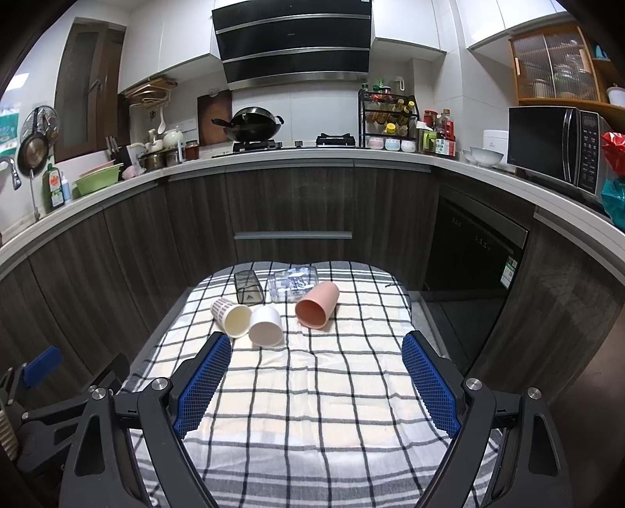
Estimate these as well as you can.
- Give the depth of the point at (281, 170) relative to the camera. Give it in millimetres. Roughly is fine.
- Approx. 1011 mm
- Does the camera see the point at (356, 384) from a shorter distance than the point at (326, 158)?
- Yes
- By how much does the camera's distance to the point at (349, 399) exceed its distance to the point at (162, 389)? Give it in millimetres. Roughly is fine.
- Approx. 289 mm
